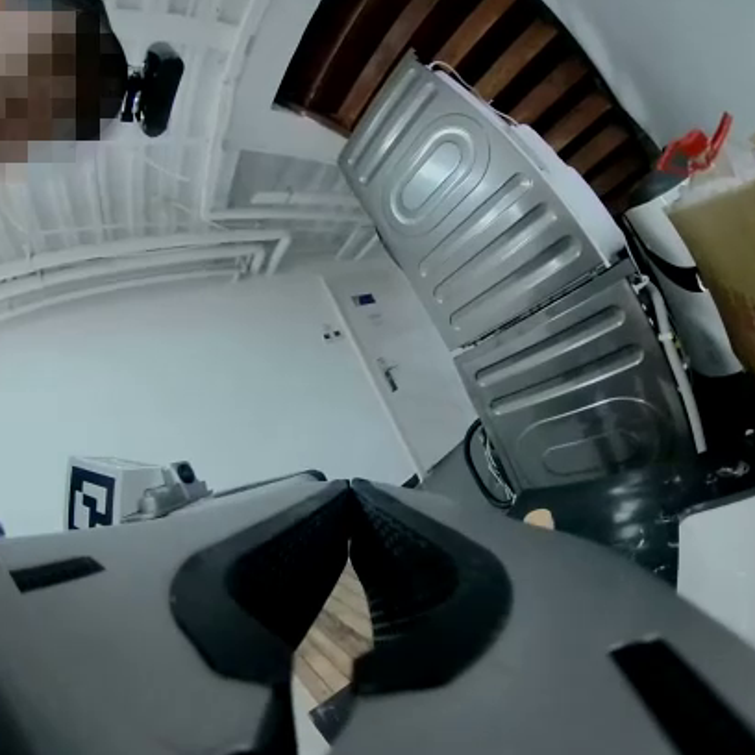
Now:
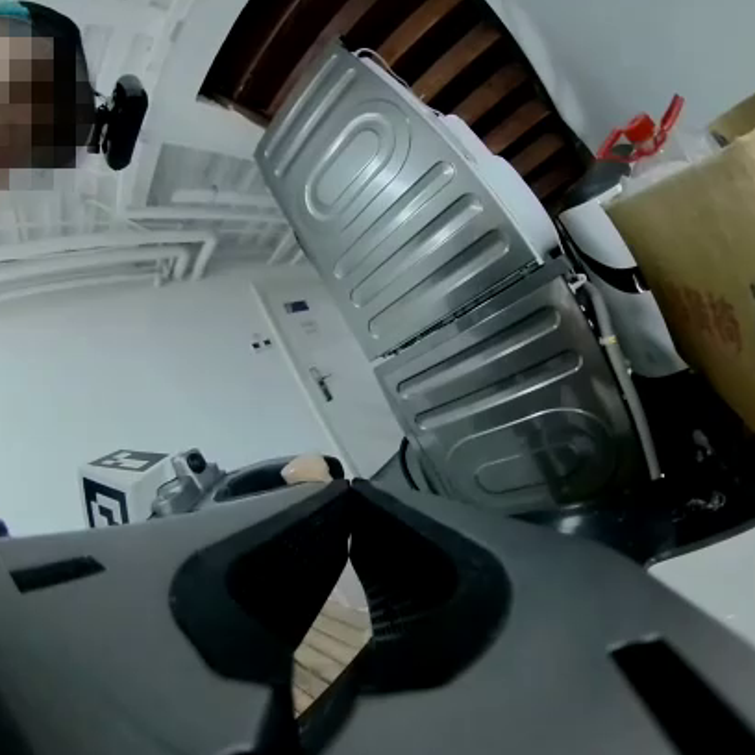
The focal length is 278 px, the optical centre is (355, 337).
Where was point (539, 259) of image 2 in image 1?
[606, 263]
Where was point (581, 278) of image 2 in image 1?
[644, 279]
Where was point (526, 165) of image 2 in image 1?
[591, 159]
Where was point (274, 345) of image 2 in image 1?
[344, 336]
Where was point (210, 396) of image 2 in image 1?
[284, 383]
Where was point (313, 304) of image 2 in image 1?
[379, 297]
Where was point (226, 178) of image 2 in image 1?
[298, 179]
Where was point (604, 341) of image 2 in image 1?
[662, 337]
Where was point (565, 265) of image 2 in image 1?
[630, 267]
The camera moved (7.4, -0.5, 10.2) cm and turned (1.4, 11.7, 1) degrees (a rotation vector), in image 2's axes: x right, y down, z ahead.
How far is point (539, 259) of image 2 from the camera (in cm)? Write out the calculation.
Same point in image 1: (606, 263)
Lens distortion: too large to triangulate
Depth ≈ 46.9 cm
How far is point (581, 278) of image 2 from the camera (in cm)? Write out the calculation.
Same point in image 1: (644, 279)
Lens distortion: too large to triangulate
Depth ≈ 47.9 cm
